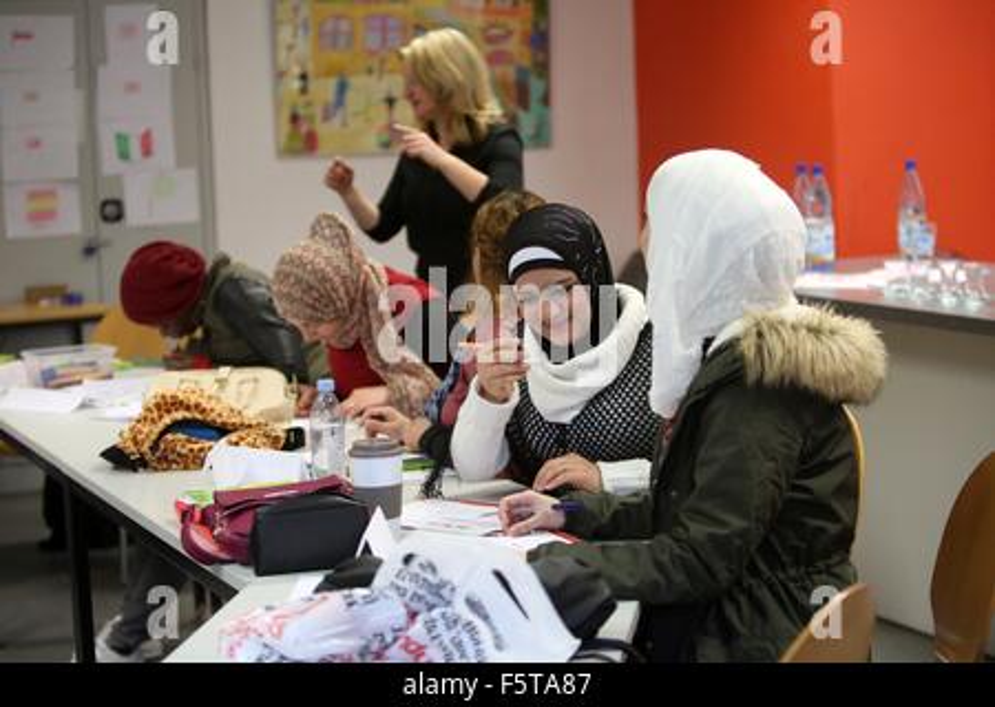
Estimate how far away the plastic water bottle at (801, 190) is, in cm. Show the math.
Opposite edges: (806, 163), (802, 215)
Actual size ≈ 18.8 cm
Apparent size = √((806 - 802)² + (215 - 163)²) = 52 px
Focal length ≈ 1430 px
Distance = focal length × actual size / apparent size = 1430 × 18.8 / 52 = 517.0 cm
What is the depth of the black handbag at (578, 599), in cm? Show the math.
Opposite edges: (539, 557), (590, 640)
Actual size ≈ 12.6 cm
Apparent size = √((590 - 539)² + (640 - 557)²) = 97 px
Distance = focal length × actual size / apparent size = 1430 × 12.6 / 97 = 185.8 cm
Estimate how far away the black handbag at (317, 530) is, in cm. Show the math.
Opposite edges: (251, 539), (366, 528)
Actual size ≈ 18.3 cm
Apparent size = √((366 - 251)² + (539 - 528)²) = 116 px
Distance = focal length × actual size / apparent size = 1430 × 18.3 / 116 = 225.6 cm
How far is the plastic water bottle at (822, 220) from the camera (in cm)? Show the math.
Opposite edges: (814, 163), (824, 264)
Actual size ≈ 34.8 cm
Apparent size = √((824 - 814)² + (264 - 163)²) = 101 px
Distance = focal length × actual size / apparent size = 1430 × 34.8 / 101 = 492.7 cm
